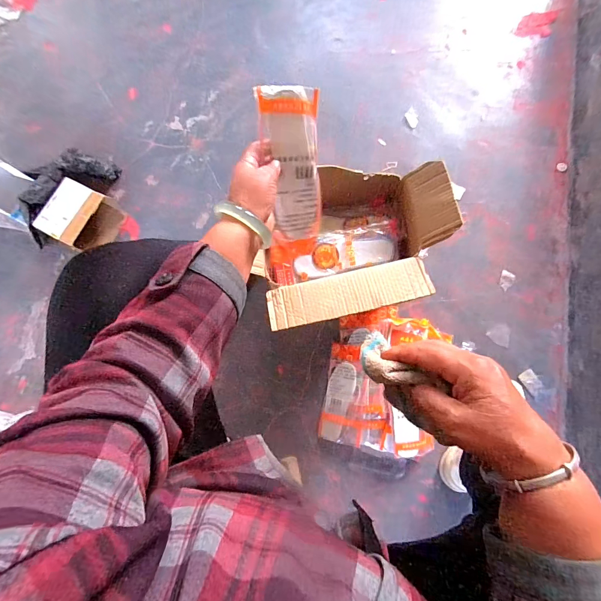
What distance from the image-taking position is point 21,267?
0.86 meters

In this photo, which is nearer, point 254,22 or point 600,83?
point 600,83

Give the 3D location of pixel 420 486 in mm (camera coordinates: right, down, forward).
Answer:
(248, 384, 705)

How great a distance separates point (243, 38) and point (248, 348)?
82.6 cm

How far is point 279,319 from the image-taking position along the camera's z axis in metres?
0.56

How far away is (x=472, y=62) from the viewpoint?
0.90 m

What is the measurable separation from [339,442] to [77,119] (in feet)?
3.36

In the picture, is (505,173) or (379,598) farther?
(505,173)

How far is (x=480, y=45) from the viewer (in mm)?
911

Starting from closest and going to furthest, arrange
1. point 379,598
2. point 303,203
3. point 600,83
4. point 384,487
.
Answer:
point 379,598 < point 303,203 < point 384,487 < point 600,83

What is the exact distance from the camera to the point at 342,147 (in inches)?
33.38

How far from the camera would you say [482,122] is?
86.0 centimetres

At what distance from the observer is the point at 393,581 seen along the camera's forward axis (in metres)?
0.21

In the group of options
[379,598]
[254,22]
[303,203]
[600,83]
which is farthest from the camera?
[254,22]

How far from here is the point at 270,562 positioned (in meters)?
0.20

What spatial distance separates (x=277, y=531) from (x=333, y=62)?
102.4 centimetres

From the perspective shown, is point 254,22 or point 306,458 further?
point 254,22

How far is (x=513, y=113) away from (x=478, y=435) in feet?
3.11

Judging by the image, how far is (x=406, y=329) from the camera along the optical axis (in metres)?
0.72

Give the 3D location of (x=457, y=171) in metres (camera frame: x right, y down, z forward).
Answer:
(0.380, -0.311, 0.826)

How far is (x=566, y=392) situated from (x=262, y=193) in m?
0.75

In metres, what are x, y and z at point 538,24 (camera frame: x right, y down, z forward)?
(0.650, -0.753, 0.934)

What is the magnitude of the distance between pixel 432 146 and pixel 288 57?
1.476 ft
